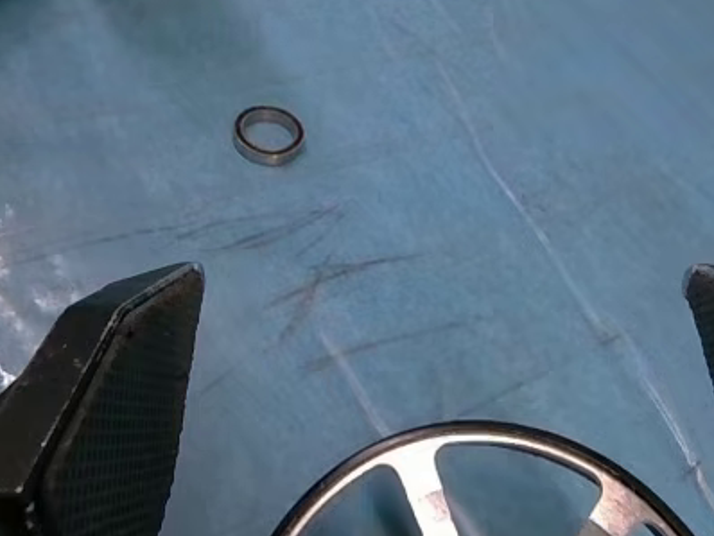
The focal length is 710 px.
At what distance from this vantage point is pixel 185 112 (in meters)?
0.199

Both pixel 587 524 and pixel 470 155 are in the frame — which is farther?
pixel 470 155

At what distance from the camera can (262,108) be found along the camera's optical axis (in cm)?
20.3

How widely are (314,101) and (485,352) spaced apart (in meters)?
0.091

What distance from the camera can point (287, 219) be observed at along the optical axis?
187 millimetres

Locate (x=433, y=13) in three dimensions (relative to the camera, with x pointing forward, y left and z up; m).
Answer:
(0.255, -0.028, 0.093)

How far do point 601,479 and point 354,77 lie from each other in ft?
0.479

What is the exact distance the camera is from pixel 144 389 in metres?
0.081

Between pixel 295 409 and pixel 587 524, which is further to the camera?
pixel 295 409

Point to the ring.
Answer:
(269, 133)

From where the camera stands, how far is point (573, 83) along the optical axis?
9.93 inches

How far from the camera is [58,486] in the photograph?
0.202 feet

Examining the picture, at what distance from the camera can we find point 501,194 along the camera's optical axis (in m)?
0.211

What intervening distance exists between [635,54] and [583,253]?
0.114m

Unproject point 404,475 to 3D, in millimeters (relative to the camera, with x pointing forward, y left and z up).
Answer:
(130, -9, -37)

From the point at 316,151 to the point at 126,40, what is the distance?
6.8 cm

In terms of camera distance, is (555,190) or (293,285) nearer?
(293,285)

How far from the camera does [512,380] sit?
17.7 centimetres
